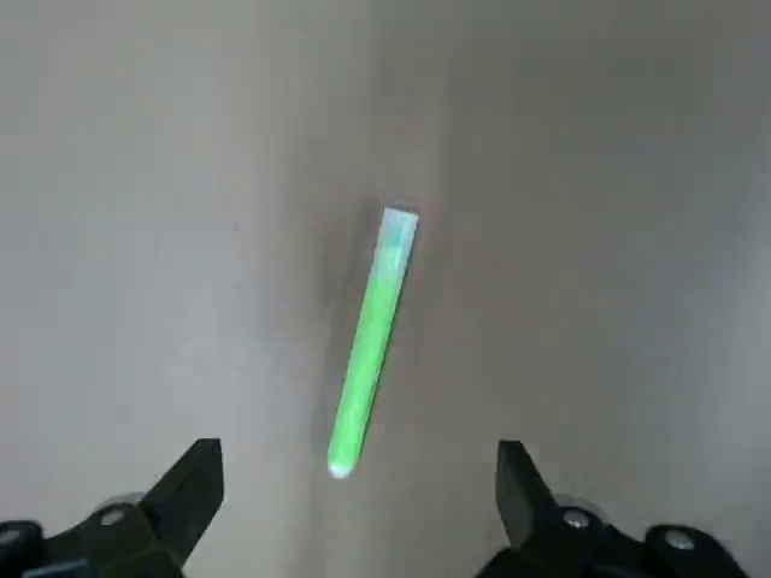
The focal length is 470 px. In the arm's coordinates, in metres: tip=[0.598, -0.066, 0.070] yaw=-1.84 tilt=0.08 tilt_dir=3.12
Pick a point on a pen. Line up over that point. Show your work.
Pen: pixel (369, 342)
Where the gripper would land: (369, 375)
Gap right in the image ≈ 0.001 m
Gap up in the image ≈ 0.017 m
Image right, in the arm's axes = (cos(yaw), sin(yaw)) = (cos(-1.84), sin(-1.84)) = (-0.266, -0.964)
Image up, in the arm's axes = (-sin(yaw), cos(yaw)) = (0.964, -0.266)
Move = gap right × image right + gap up × image up = 0.001 × (-0.266, -0.964) + 0.017 × (0.964, -0.266) = (0.016, -0.005) m
New position = tip + move = (0.598, -0.066) + (0.016, -0.005) = (0.614, -0.071) m
Distance to move = √(0.016² + (-0.005)²) = 0.017 m
Lined up already (within 0.02 m)? 0.017 < 0.02, so yes
